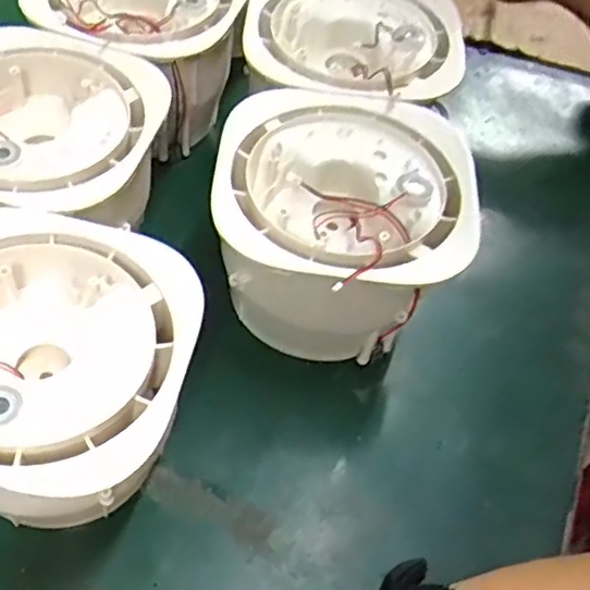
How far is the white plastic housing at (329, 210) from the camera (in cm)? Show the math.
Edges: (341, 93), (341, 362)
True size ≈ 15.8 cm
Apparent size = 362 − 93 = 269 px
Focal length ≈ 670 px
Depth = focal length × true size ÷ apparent size = 670 × 15.8 ÷ 269 = 39.4 cm
